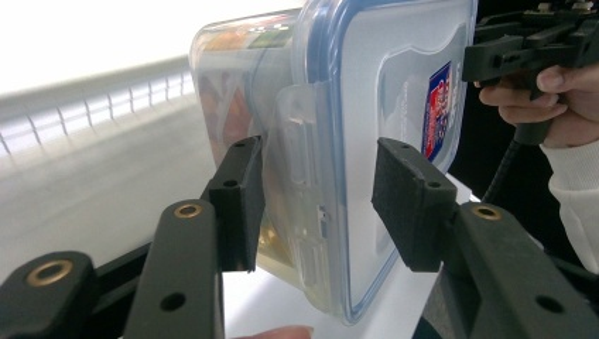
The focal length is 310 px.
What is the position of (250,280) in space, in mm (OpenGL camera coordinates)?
(-51, -115, -318)

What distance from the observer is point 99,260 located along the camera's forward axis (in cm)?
26.9

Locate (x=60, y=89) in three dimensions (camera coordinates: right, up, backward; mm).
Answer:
(-289, 97, -366)

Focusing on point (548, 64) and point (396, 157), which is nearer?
point (396, 157)

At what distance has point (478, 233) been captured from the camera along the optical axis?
0.218 feet

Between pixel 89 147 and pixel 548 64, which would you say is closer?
pixel 548 64

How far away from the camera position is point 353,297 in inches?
5.80

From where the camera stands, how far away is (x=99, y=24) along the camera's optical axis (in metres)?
0.44

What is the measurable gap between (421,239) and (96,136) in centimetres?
37.6

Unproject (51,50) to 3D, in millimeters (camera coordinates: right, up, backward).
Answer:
(-318, 154, -390)

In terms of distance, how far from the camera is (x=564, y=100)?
26.3 centimetres

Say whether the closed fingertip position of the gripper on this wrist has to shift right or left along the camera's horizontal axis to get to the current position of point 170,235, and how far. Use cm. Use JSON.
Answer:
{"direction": "left", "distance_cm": 3.3}

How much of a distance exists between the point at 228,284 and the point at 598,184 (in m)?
0.37

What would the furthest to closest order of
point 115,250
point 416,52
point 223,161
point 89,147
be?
point 89,147, point 115,250, point 416,52, point 223,161

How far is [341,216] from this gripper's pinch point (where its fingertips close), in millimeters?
26

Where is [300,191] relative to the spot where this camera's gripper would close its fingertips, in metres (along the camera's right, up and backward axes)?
(-0.004, -0.013, -0.014)

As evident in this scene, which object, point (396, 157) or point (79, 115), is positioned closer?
point (396, 157)

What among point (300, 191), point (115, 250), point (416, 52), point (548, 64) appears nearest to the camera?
point (300, 191)

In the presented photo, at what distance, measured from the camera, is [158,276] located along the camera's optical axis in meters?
0.06

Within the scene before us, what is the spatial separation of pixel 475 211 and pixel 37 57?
49.9 centimetres

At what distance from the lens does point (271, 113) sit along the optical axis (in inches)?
4.57

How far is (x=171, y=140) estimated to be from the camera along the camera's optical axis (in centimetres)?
38.0

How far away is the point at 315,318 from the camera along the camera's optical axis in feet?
1.03

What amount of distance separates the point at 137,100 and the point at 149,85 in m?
0.04

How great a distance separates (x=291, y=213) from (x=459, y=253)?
0.243 feet

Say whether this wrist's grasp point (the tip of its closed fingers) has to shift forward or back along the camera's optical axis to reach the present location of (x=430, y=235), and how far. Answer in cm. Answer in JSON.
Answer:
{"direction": "back", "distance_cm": 2.5}

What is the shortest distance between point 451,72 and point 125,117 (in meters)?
0.36
